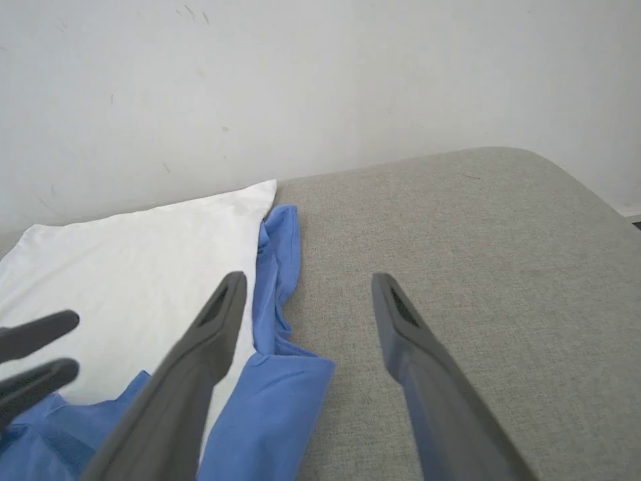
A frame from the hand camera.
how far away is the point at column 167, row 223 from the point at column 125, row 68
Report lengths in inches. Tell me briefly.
Estimated: 10.1 inches.
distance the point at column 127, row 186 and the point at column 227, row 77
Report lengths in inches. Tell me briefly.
I'd say 10.9 inches.
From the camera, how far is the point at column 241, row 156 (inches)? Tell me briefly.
Approximately 22.3 inches.
